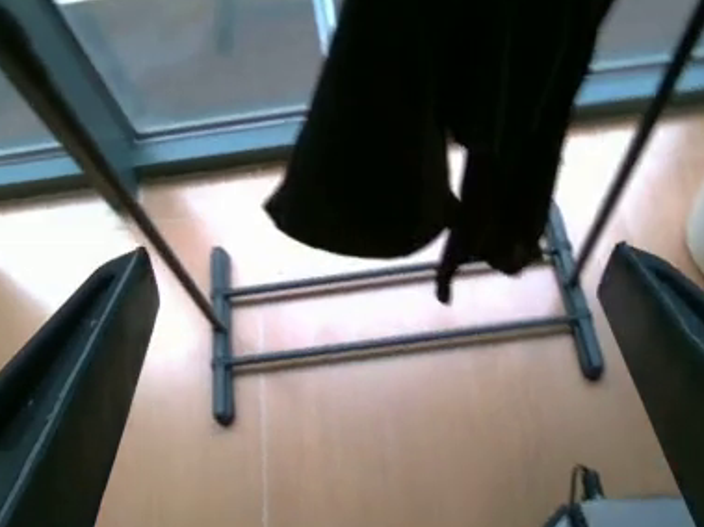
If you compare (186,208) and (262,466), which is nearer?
(262,466)

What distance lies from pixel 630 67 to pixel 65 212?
4.851ft

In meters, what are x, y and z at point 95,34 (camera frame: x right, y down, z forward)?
(-0.539, -0.480, 1.264)

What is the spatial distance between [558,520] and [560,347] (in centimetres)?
45.6

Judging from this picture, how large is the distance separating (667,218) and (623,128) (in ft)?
0.90

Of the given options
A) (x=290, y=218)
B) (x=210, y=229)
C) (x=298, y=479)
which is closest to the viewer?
(x=290, y=218)

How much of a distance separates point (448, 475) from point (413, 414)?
13.7cm

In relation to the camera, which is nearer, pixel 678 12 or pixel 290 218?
pixel 290 218

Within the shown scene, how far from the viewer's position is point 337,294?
1363 mm

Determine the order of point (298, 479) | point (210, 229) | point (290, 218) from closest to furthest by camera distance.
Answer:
point (290, 218) → point (298, 479) → point (210, 229)

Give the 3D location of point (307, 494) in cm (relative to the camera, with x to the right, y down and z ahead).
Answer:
(-9.0, 45.3, 115.7)

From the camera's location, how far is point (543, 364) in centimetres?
123.0

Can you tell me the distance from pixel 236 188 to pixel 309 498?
0.78 meters

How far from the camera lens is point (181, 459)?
3.989 ft

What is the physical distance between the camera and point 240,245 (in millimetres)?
1438

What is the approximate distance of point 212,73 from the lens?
1.40 m

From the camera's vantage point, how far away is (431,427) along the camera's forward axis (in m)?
1.19

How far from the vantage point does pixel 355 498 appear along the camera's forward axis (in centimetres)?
114.4

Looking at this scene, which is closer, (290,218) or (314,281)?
(290,218)

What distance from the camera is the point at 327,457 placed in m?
1.19

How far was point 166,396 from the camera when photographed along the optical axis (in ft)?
4.22

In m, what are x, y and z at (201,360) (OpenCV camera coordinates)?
(-0.337, 0.216, 1.322)

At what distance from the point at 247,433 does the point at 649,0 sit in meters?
1.29
